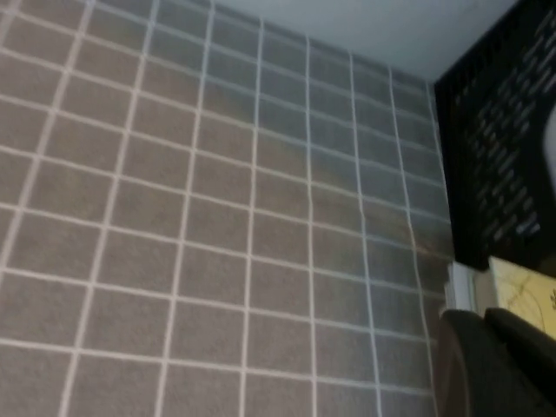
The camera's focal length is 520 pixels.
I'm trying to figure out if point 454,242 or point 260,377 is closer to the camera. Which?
Point 260,377.

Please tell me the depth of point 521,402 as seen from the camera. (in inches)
2.9 inches.

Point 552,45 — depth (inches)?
17.3 inches.

